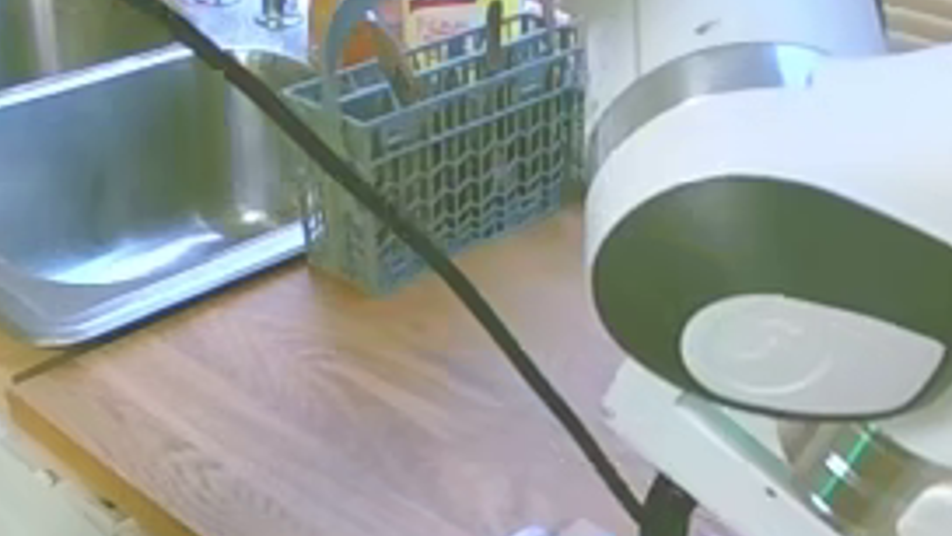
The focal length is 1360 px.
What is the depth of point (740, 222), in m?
0.339
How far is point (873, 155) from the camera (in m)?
0.344
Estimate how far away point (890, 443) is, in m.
0.422
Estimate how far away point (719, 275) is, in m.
0.343
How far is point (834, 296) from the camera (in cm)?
34.0
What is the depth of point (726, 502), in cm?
52.7
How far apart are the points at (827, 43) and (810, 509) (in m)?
0.193
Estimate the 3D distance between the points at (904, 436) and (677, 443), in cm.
12.8
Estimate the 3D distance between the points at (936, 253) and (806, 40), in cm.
7.1
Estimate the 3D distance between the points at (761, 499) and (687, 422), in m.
0.040
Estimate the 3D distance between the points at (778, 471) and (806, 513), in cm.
1.8
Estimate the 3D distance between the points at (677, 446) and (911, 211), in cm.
20.6
